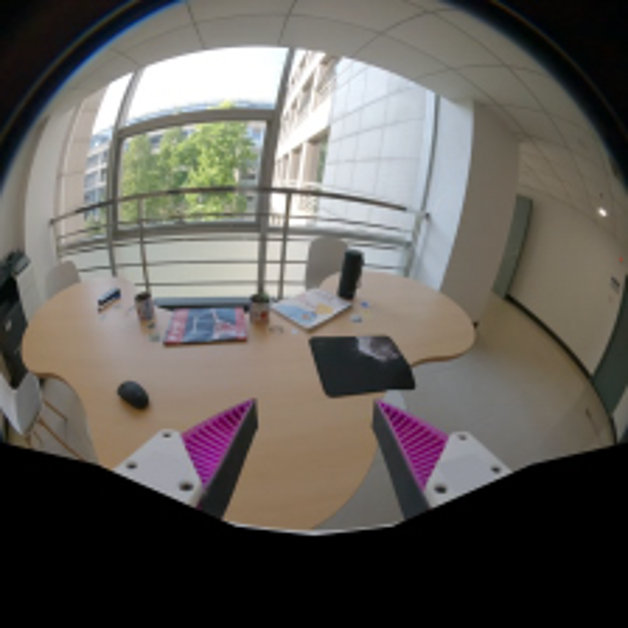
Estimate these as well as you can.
Say the depth of the surface at (466,200). Give it in feet.
5.5 ft
Report the depth value at the surface at (472,315). Give it in feet.
8.0 ft
In this picture, how far from the camera is the surface at (388,253) (feet)?
8.1 ft
Work out how far the dark mouse mat at (360,363) is from the camera's viewpoint. Give it in feet.
2.4 ft
Tell me the distance from the viewpoint to the round wooden table at (267,379). Give it in feet.
2.0 ft
Which one is less deep in the scene, the surface at (121,379) or the surface at (402,248)?
the surface at (121,379)
